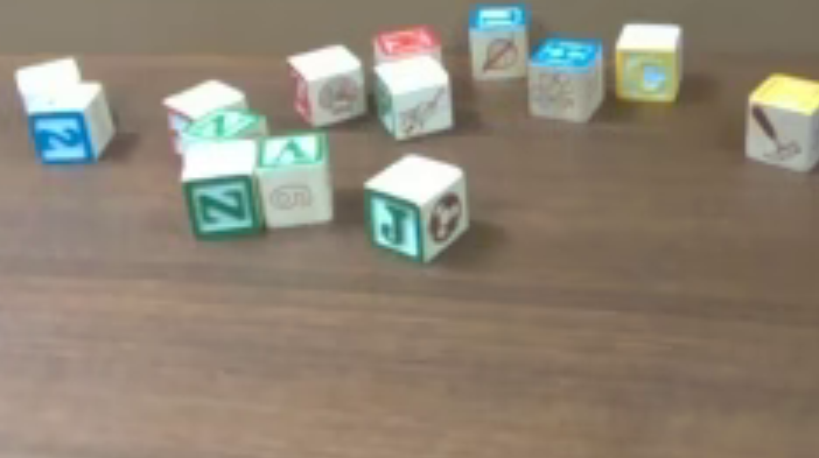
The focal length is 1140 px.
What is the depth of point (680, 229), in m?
0.47
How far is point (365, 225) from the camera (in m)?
0.49
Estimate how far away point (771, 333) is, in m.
0.41
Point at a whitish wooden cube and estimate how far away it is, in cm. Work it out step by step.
Location: (414, 197)
Opposite edges: (365, 208), (467, 208)
Apparent size = 467 - 365 = 102 px
Physical size ≈ 4.2 cm
Depth = focal length * physical size / apparent size = 1140 * 4.2 / 102 = 46.9 cm
